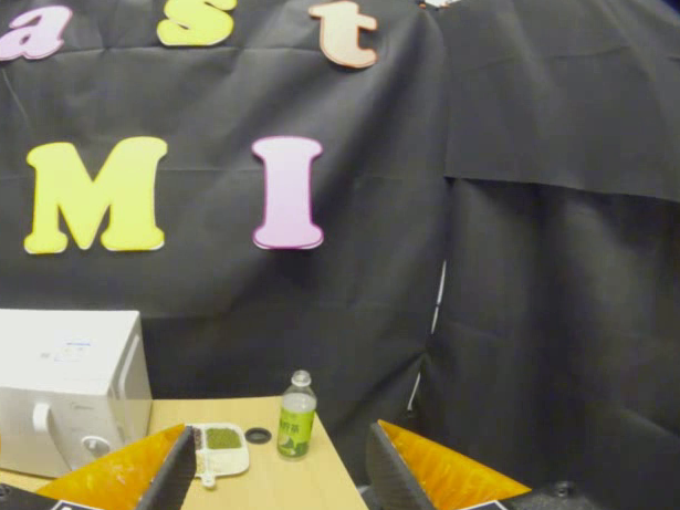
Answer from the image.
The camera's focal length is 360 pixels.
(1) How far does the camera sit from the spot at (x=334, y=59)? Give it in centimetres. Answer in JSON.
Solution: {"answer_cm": 77.5}
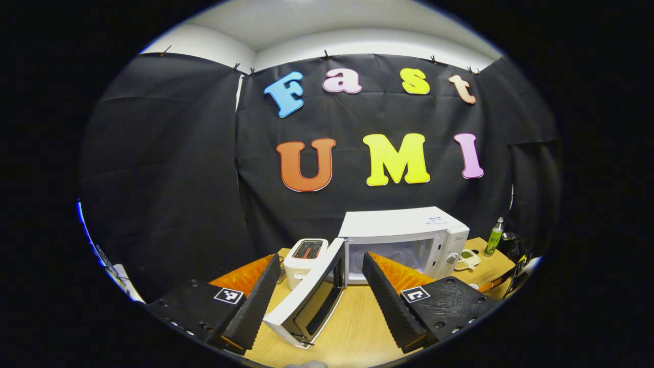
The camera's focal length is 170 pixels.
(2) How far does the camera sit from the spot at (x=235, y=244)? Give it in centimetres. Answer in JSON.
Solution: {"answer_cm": 73.5}
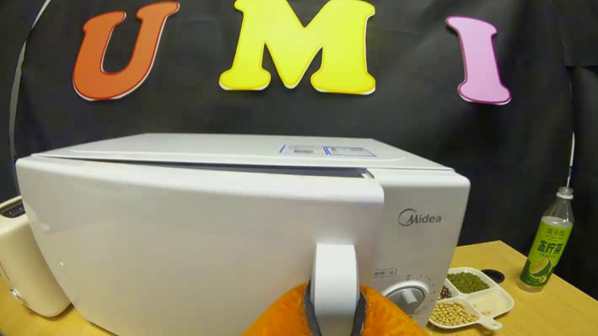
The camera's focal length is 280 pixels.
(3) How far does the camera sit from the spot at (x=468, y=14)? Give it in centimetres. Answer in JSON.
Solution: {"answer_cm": 50.3}
